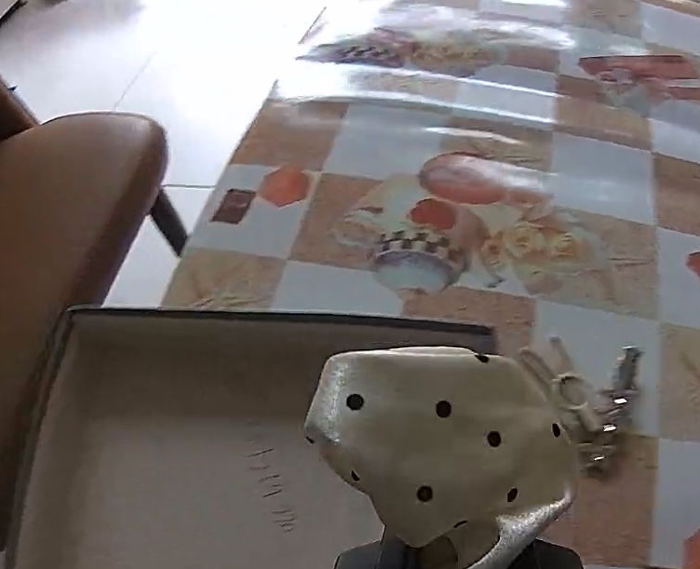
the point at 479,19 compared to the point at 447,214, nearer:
The point at 447,214.
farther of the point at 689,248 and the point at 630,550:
The point at 689,248.
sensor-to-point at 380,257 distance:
12.1 in.
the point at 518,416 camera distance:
3.5 in.
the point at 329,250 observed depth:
12.4 in.
